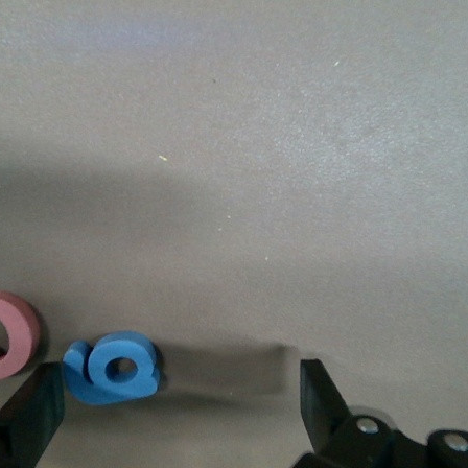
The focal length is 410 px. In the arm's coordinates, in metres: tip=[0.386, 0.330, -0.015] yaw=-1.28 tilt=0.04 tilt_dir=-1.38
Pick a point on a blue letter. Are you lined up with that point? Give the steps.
Blue letter: at (112, 366)
Where the gripper would land: (182, 366)
Offset right in the image ≈ -0.026 m
Offset up in the image ≈ 0.007 m
Image right, in the arm's axes = (cos(yaw), sin(yaw)) = (cos(-1.28), sin(-1.28)) = (0.287, -0.958)
Image up, in the arm's axes = (-sin(yaw), cos(yaw)) = (0.958, 0.287)
Move = offset right · image right + offset up · image up = -0.026 · (0.287, -0.958) + 0.007 · (0.958, 0.287) = (-0.001, 0.027) m
Target = tip + move = (0.386, 0.330) + (-0.001, 0.027) = (0.385, 0.357) m
Distance to move = √((-0.001)² + 0.027²) = 0.027 m
Lined up (within 0.02 m)? 0.027 ≥ 0.02, so no
